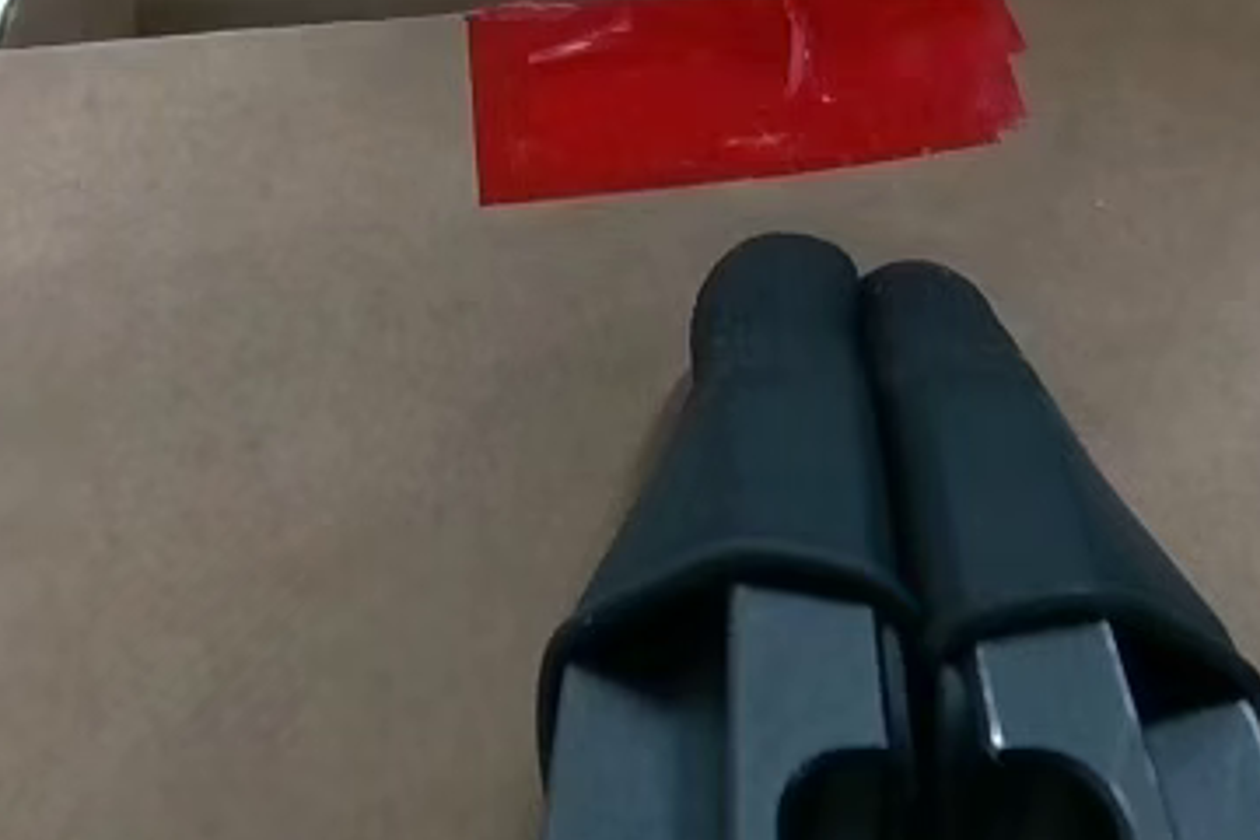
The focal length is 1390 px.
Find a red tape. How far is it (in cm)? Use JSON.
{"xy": [733, 85], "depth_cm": 13.3}
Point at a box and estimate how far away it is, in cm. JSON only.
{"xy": [243, 435], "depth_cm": 10.5}
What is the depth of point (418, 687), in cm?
9.3
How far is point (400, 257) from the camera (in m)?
0.116
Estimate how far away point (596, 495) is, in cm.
10.2
